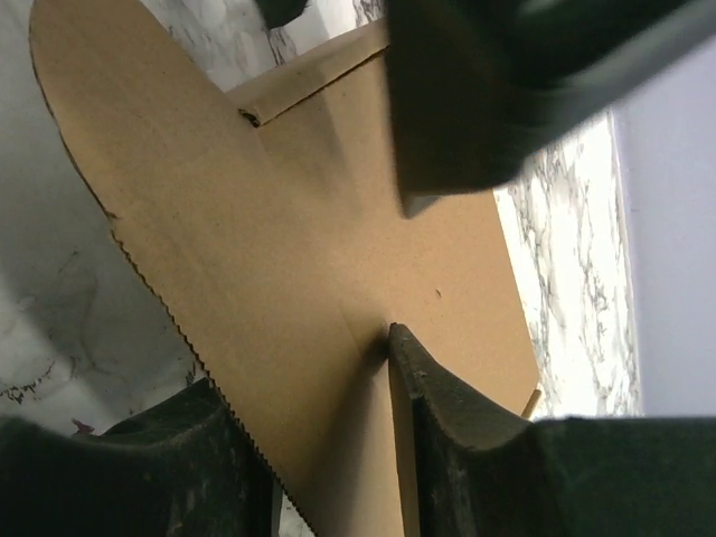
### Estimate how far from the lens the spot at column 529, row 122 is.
approximately 48 mm

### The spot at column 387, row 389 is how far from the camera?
approximately 140 mm

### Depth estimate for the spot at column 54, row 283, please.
approximately 124 mm

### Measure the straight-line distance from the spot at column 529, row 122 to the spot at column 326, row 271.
approximately 79 mm

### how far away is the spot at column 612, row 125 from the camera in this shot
approximately 483 mm

